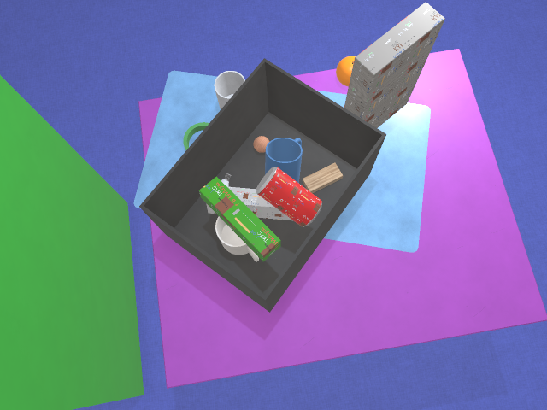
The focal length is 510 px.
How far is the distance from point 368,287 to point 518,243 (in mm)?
356

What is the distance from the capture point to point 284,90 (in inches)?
43.44

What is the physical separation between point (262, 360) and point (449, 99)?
774mm

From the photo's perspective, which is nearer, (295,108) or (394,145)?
(295,108)

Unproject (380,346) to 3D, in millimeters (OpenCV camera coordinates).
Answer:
(230, 303, 1084)

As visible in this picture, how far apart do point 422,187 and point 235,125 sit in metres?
0.460

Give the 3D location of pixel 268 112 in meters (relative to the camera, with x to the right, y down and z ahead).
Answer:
(-0.012, -0.231, 1.258)

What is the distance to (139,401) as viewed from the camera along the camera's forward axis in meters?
1.762

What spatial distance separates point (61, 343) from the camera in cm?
118.7

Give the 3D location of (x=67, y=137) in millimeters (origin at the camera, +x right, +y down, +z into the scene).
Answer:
(-849, -279, 2080)

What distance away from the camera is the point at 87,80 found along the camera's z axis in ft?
7.079

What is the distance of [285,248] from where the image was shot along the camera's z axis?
1.151 meters

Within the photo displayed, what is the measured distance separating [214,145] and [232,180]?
139 millimetres

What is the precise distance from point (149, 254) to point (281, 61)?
0.977 metres

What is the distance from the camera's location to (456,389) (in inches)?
68.62

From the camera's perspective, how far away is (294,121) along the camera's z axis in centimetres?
120.9

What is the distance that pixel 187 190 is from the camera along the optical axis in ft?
3.626

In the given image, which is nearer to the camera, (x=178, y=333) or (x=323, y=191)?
(x=178, y=333)

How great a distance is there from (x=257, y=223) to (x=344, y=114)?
0.283 metres

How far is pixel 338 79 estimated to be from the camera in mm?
1249

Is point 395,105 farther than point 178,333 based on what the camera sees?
Yes
